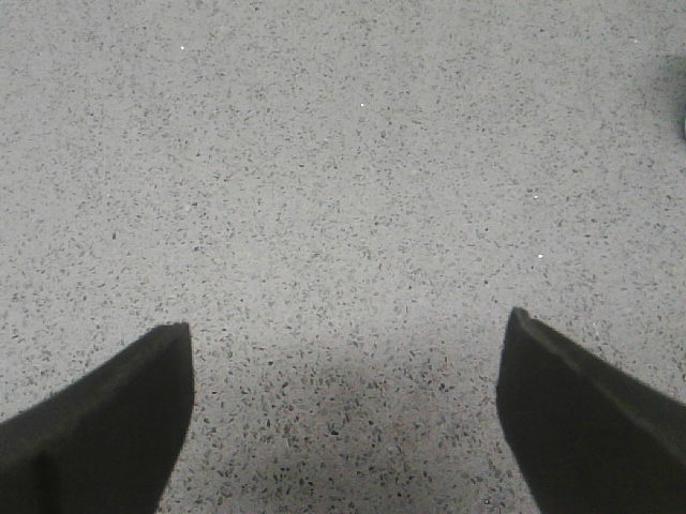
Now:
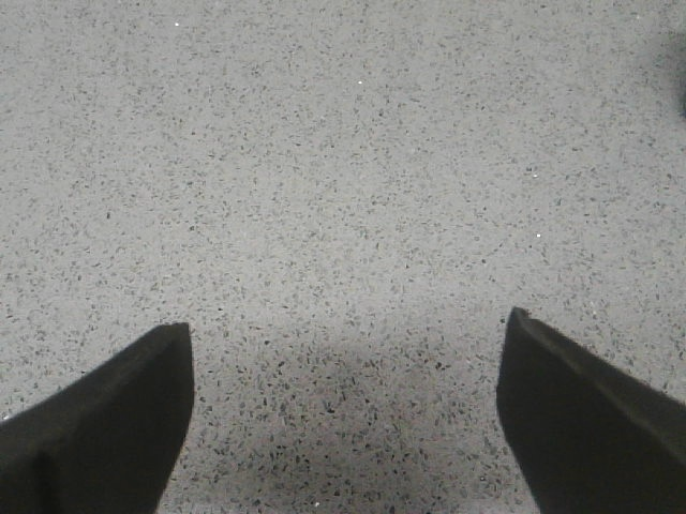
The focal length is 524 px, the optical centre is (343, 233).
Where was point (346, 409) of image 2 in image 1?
[350, 431]
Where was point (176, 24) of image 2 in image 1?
[182, 47]
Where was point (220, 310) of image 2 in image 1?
[224, 330]
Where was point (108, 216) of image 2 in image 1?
[114, 237]
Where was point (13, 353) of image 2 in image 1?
[18, 374]
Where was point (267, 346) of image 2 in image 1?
[271, 367]
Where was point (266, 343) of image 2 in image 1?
[270, 363]
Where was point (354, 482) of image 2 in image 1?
[358, 505]
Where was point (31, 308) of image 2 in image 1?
[37, 329]
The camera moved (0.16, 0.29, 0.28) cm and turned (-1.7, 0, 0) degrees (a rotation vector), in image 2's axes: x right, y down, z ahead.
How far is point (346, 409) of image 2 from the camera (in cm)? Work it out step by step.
In image 1: (350, 431)
Lens distortion: small
Without the rotation = (350, 431) rotated by (1.7, 0, 0) degrees = (350, 413)
Disparity in x = 350 − 346 = 4 px, too small to triangulate
Depth by eye ≈ 25.1 cm
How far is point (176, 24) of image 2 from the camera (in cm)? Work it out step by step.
In image 1: (182, 47)
Lens distortion: small
Without the rotation = (182, 47) rotated by (1.7, 0, 0) degrees = (180, 29)
Disparity in y = 29 − 24 = 5 px, too small to triangulate
Depth by eye ≈ 36.3 cm
